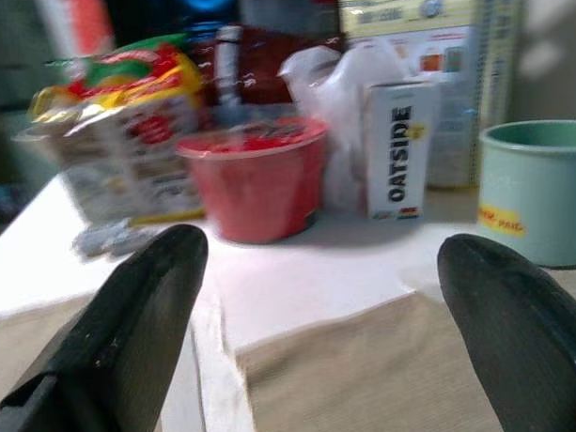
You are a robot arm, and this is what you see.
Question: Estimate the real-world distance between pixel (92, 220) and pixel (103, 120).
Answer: approx 9.5 centimeters

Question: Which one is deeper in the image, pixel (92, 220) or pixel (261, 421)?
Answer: Pixel (92, 220) is the more distant one.

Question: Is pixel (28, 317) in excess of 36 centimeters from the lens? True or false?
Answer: false

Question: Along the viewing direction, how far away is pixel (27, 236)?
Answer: Pixel (27, 236) sits about 36.3 centimeters away.

